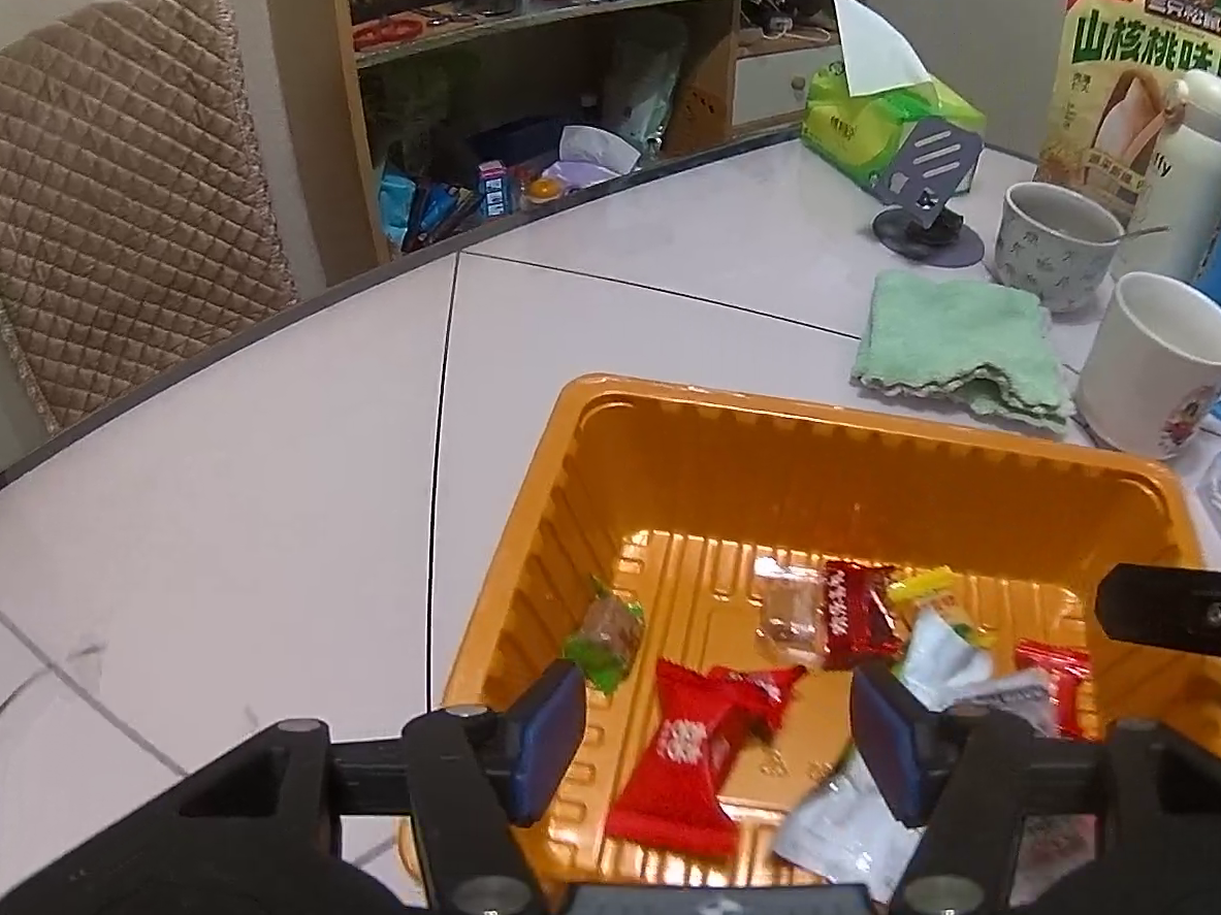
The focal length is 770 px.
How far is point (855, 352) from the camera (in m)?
0.451
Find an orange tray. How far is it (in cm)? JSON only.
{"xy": [662, 490], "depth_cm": 33.4}
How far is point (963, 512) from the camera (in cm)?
32.2
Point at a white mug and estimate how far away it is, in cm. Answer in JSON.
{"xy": [1165, 355], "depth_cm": 34.3}
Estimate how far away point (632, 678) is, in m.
0.296
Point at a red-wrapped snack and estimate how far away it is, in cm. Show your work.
Location: (862, 629)
Endpoints: (824, 615), (891, 612)
Size in the image = sqrt((891 - 824)**2 + (615 - 612)**2) = 67 px
True size ~ 2.8 cm
Distance from the camera = focal length * true size / size in the image = 770 * 2.8 / 67 = 32.2 cm
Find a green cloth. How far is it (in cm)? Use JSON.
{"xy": [965, 340], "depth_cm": 42.2}
